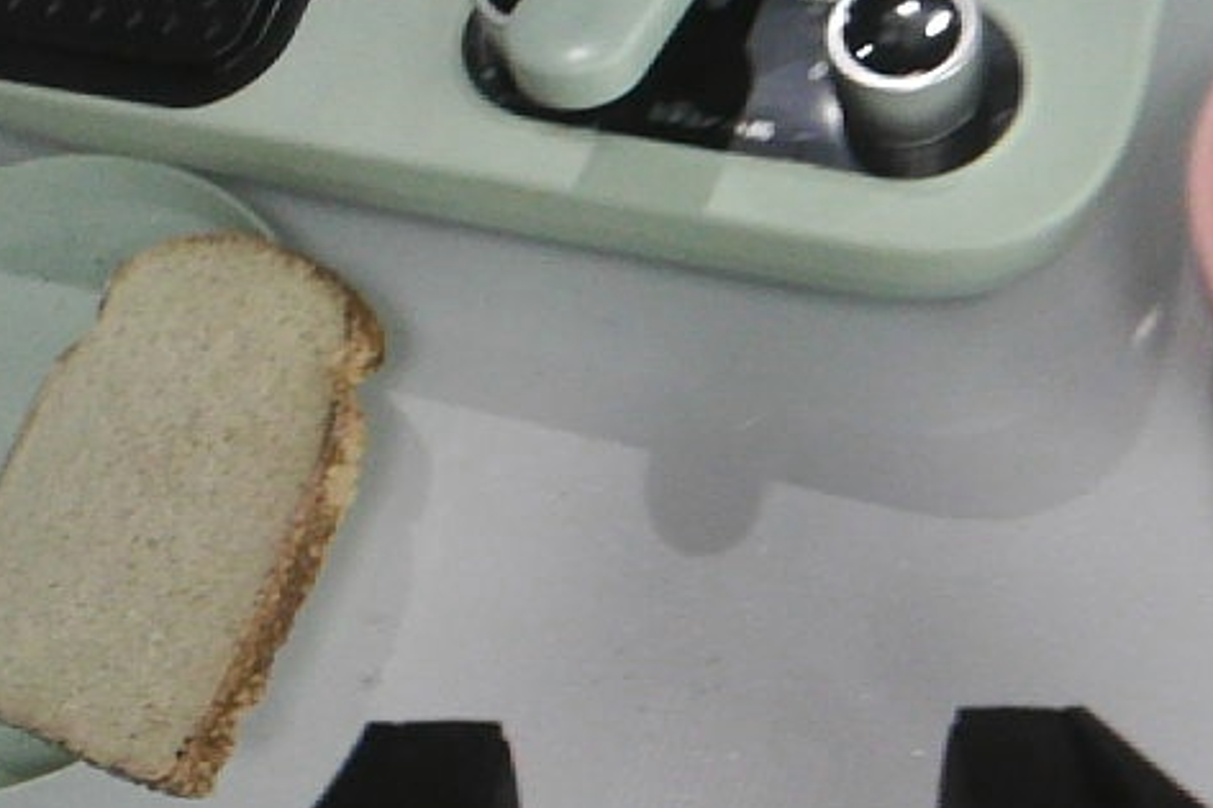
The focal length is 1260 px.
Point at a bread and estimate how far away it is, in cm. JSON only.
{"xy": [137, 560], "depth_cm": 31.0}
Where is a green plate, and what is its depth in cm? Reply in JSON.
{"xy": [1, 262], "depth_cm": 38.6}
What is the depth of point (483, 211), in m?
0.320
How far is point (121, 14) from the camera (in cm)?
34.5
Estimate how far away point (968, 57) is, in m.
0.262
